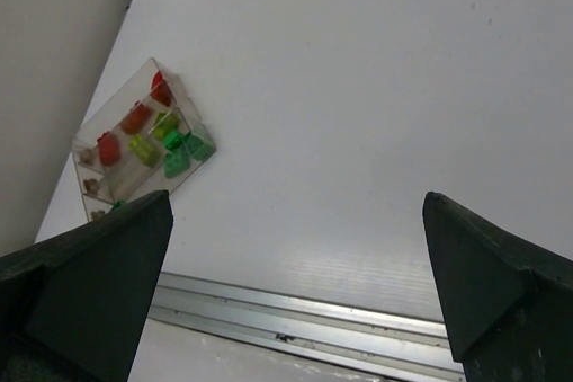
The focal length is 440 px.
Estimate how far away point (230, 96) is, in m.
0.75
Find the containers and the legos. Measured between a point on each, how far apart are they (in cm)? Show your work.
Containers: at (110, 103), depth ≈ 84.4 cm
Legos: at (142, 149), depth ≈ 80.1 cm
Difference in the image plane ≈ 11.8 cm
Depth difference = 84.4 − 80.1 = 4.3 cm
Straight-line distance = √(difference in the image plane² + depth difference²) = √(11.8² + 4.3²) = 12.6 cm
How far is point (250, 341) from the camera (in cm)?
55.3
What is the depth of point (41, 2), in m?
0.95
